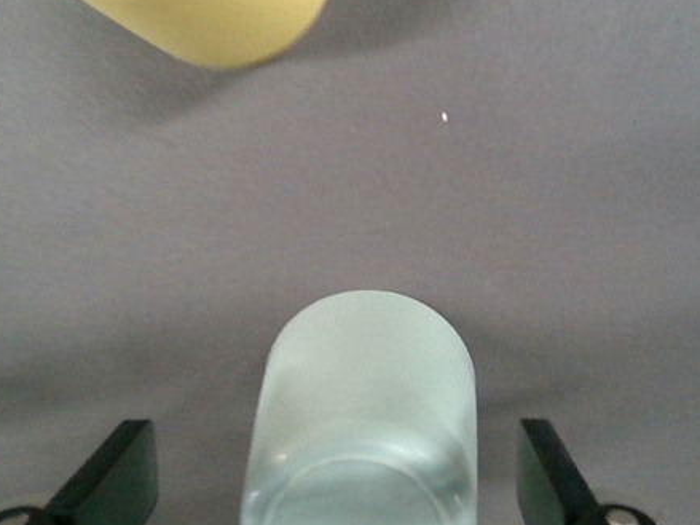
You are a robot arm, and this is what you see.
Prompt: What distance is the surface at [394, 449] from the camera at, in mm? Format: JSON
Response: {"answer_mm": 142}

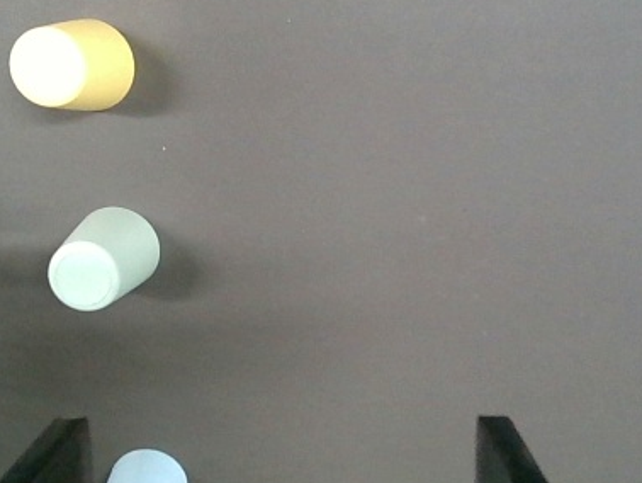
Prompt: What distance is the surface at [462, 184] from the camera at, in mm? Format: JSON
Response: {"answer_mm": 567}

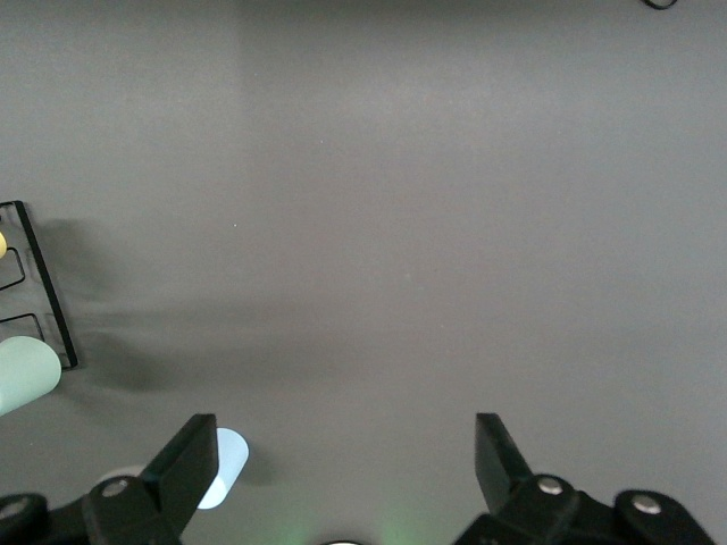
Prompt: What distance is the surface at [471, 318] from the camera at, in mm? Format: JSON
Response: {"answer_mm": 603}

